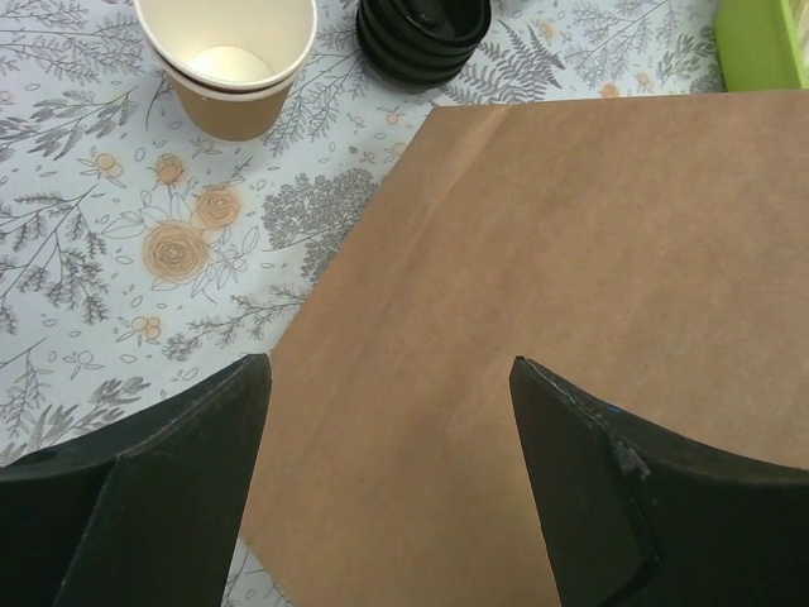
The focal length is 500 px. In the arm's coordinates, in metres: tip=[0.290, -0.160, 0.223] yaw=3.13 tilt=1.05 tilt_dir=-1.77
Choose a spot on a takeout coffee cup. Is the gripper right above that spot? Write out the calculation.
Takeout coffee cup: pixel (231, 44)
Going straight down, the gripper lands at: (330, 371)
Gap right in the image ≈ -0.055 m
Gap up in the image ≈ 0.212 m
Image right, in the arm's axes = (cos(yaw), sin(yaw)) = (cos(3.13), sin(3.13)) = (-1.000, 0.012)
Image up, in the arm's axes = (-sin(yaw), cos(yaw)) = (-0.012, -1.000)
Move = gap right · image right + gap up · image up = -0.055 · (-1.000, 0.012) + 0.212 · (-0.012, -1.000) = (0.052, -0.213) m
New position = tip + move = (0.290, -0.160) + (0.052, -0.213) = (0.342, -0.373) m
Distance to move = √(0.052² + (-0.213)²) = 0.219 m
Lined up (within 0.02 m)? 0.219 ≥ 0.02, so no
